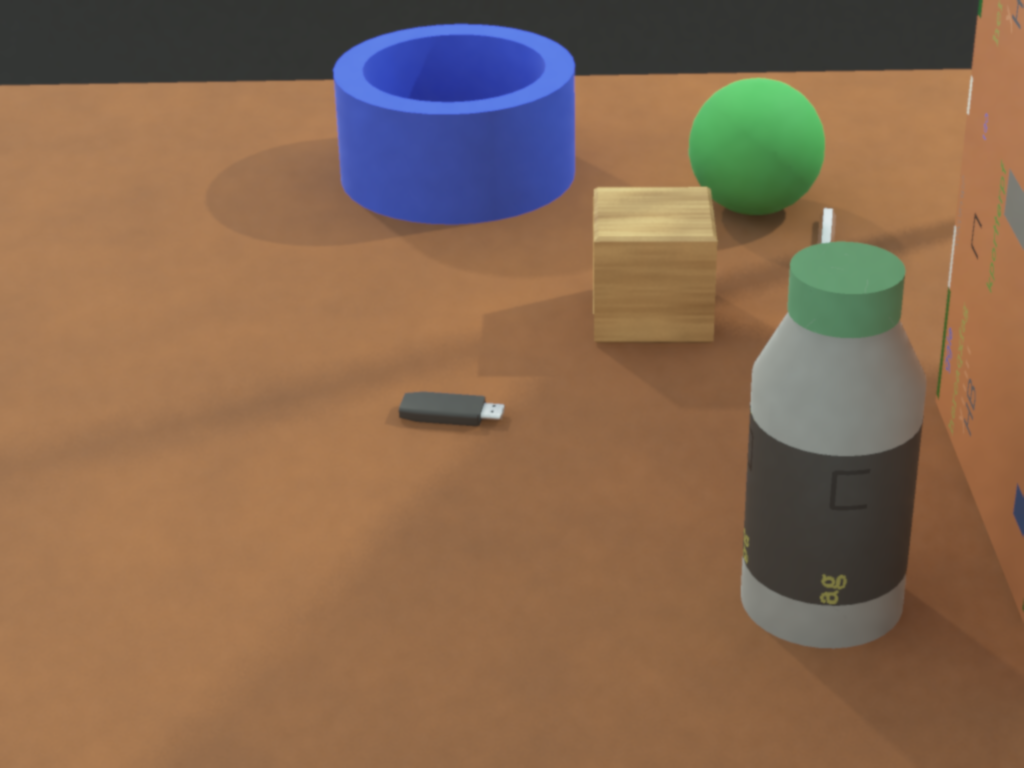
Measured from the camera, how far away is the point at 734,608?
1.828 ft

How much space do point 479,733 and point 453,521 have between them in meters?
0.099

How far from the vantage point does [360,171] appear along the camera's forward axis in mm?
786

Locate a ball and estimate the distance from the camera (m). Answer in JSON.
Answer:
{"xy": [757, 146], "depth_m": 0.745}

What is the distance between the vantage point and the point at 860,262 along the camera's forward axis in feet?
1.665

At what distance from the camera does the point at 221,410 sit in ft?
2.157

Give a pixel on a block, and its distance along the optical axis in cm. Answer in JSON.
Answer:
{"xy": [654, 265], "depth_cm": 67.4}

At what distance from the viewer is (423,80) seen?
0.836 metres

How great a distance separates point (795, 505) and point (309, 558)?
15.3 cm

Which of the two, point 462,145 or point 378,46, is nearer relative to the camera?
point 462,145

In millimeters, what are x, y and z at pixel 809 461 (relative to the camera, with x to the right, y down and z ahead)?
(79, 21, 511)

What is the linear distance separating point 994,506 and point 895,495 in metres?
0.071

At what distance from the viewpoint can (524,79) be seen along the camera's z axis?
82.5cm

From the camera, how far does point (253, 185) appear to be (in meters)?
0.814

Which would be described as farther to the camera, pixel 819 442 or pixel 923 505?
pixel 923 505

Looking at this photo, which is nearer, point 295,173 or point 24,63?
point 295,173

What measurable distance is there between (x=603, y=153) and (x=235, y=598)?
338 mm

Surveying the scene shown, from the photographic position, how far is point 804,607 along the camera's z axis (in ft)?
1.757

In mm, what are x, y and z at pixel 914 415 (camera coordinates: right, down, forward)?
(107, 8, 511)
